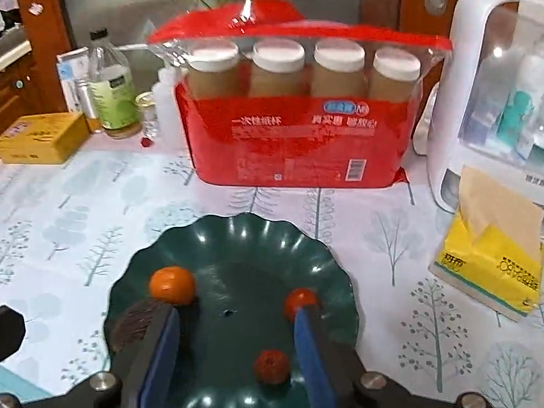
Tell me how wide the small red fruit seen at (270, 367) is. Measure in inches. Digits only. 1.2
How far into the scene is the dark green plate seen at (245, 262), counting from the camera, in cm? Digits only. 37.6
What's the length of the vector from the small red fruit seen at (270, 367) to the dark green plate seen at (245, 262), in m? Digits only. 0.131
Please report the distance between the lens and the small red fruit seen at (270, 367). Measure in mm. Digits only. 272
